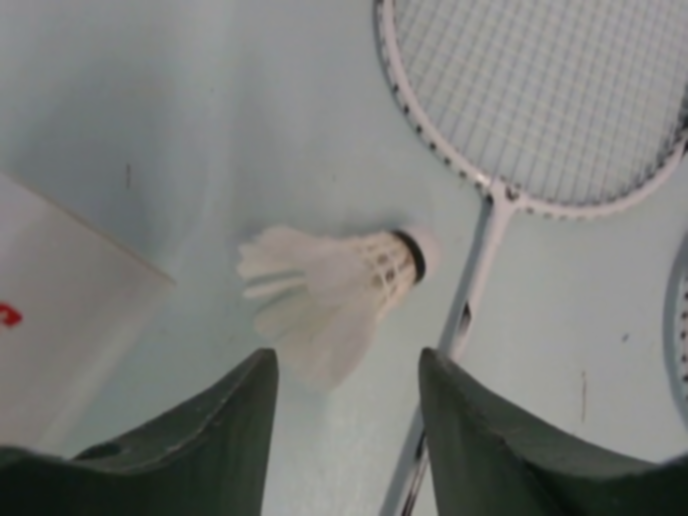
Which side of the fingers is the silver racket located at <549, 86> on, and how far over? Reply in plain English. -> The left-right offset of the silver racket located at <549, 86> with respect to the end effector is 10.5 centimetres right.
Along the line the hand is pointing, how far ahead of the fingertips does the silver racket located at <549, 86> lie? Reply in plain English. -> In the gripper's forward direction, the gap from the tips to the silver racket located at <549, 86> measures 17.0 centimetres.
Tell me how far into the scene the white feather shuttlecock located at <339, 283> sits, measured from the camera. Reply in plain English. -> The distance from the camera to the white feather shuttlecock located at <339, 283> is 19.2 centimetres.
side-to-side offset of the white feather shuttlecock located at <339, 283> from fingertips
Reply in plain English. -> Relative to the jaws, the side-to-side position of the white feather shuttlecock located at <339, 283> is 0.3 centimetres left.
